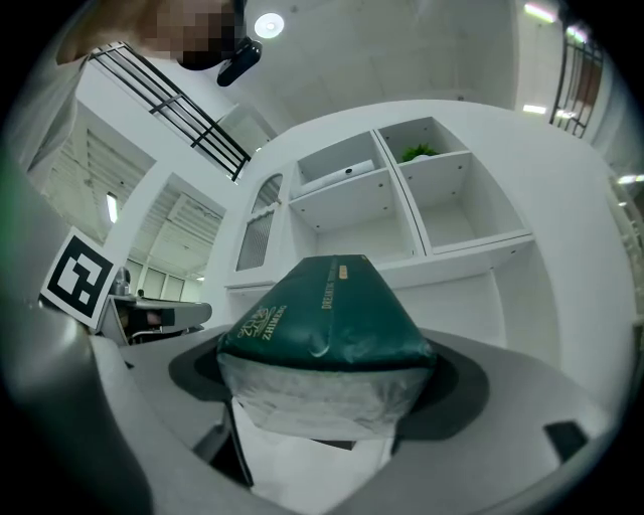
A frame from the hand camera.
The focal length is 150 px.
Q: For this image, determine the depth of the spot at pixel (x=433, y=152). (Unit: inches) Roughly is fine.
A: 17
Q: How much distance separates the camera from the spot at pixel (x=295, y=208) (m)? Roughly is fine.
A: 0.60
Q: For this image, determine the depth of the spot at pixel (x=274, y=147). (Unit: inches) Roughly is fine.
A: 73
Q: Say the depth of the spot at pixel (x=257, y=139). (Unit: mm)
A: 3065
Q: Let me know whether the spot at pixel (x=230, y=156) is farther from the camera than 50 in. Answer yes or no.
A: Yes
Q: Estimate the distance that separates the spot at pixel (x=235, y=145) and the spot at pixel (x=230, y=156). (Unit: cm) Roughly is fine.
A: 24
